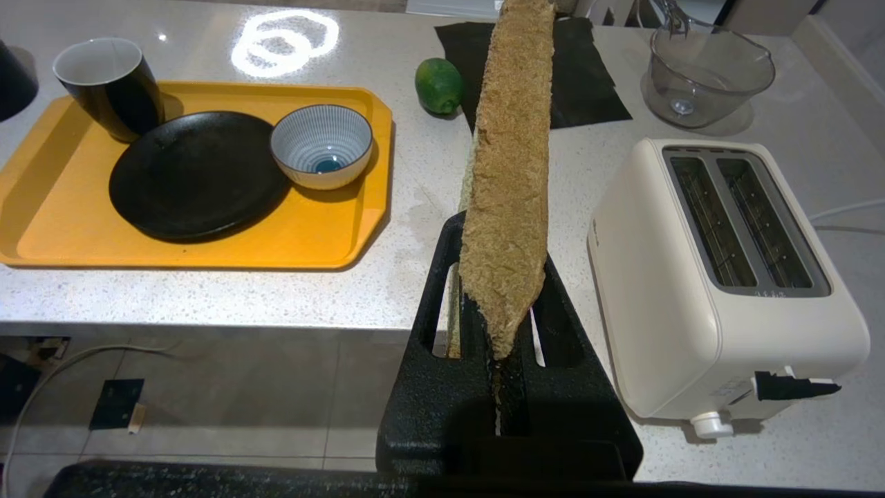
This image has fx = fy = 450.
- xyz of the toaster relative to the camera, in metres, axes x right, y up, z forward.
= (0.193, -0.050, 0.296)
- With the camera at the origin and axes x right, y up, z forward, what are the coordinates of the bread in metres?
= (0.012, 0.005, 0.088)
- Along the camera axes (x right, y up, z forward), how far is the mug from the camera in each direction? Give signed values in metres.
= (-0.418, 0.221, 0.534)
